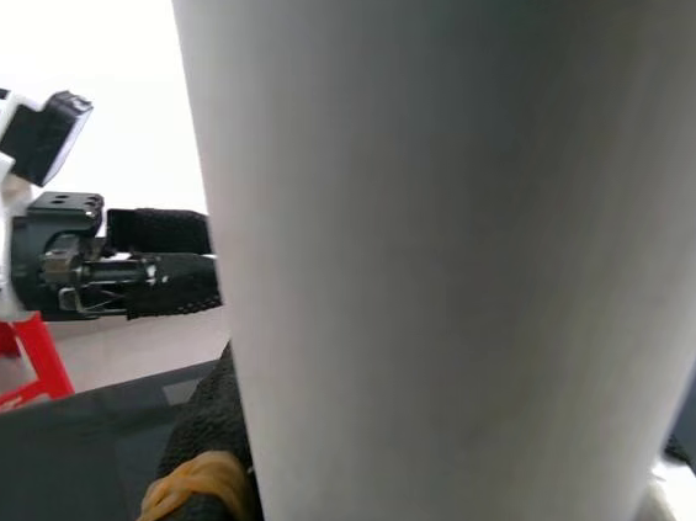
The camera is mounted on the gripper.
What's the camera's distance to the point at (691, 57) (inches)? Digits only.
1.4
Answer this for the image: the point at (376, 392) closer to the camera than the point at (35, 128)?
yes
How much further away from here is the point at (144, 230) than the point at (205, 489) (inches)? Digits only.
7.6
